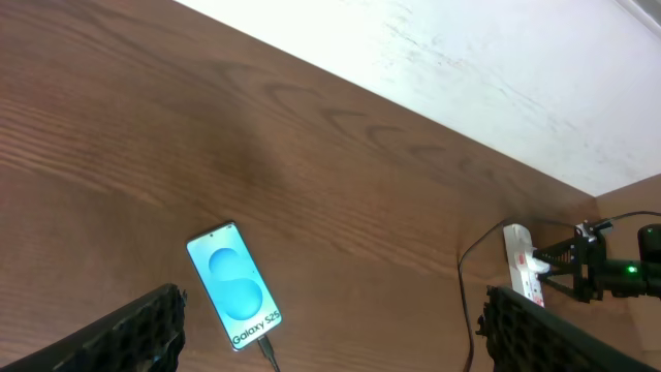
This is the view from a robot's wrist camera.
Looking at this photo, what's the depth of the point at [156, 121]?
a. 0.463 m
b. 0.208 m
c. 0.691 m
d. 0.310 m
a. 0.463 m
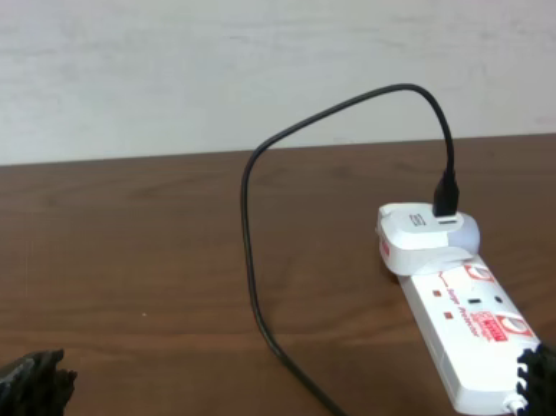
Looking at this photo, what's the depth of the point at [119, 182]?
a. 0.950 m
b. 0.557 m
b. 0.557 m
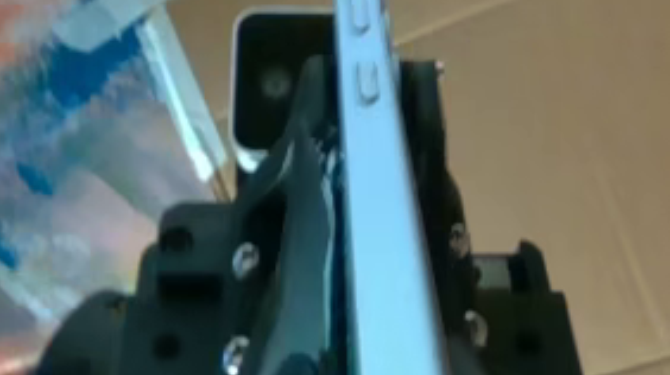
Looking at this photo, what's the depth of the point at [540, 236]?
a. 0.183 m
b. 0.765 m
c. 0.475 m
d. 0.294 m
b. 0.765 m
